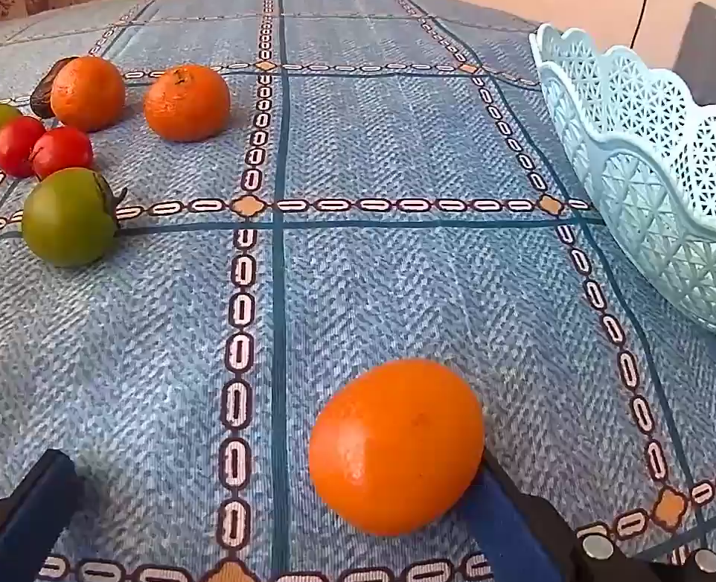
(1) Which object lies further away from the lens, the point at (276,164) or the orange fruit at pixel (396,447)?
Solution: point at (276,164)
(2) The point at (323,452) is how far from the camera in inches? Leave out the unit.
Solution: 3.8
(3) Between the point at (193,525) and the point at (117,285), which is at greater depth?
Solution: point at (117,285)
(4) Check which of the point at (394,283) and the point at (173,169) is farther from the camera.
Solution: point at (173,169)
(5) If I'm looking through this camera, how far away is the point at (502,178) in inches? Leave out the unit.
Solution: 7.7
(6) Please estimate how far the point at (502,178) lies from the orange fruit at pixel (396,447). Give it in inches. Leave out the unit.
Solution: 5.8
(7) What's the length of the vector from the point at (193,525) to the point at (323,452) in inches? Leave out the unit.
Solution: 1.5
